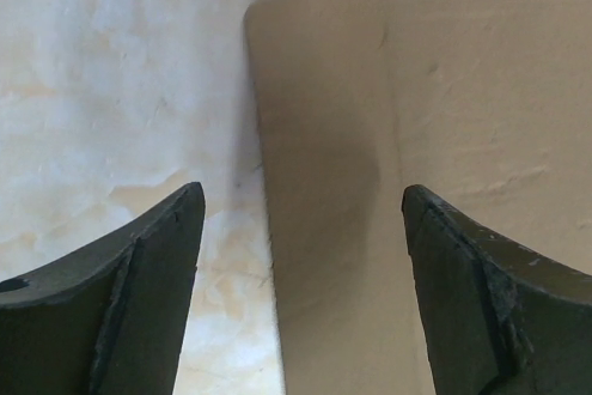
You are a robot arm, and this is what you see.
What side-to-side motion aligns the claw with the cardboard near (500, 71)? No need to be exact.
right by 78 mm
The cardboard: how far in front of the fingers, along the direction the hand points? No need to be exact.
roughly 62 mm
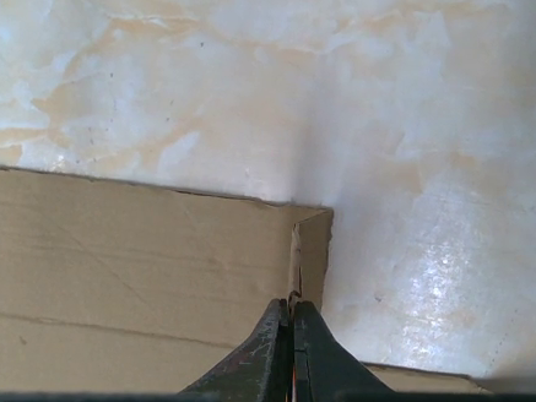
What side-to-side motion aligns the claw with the cardboard near (53, 282)? No need to be exact.
left by 93 mm
The cardboard near (53, 282): how far in front of the fingers, along the direction the hand points? No need to be exact.
roughly 31 mm
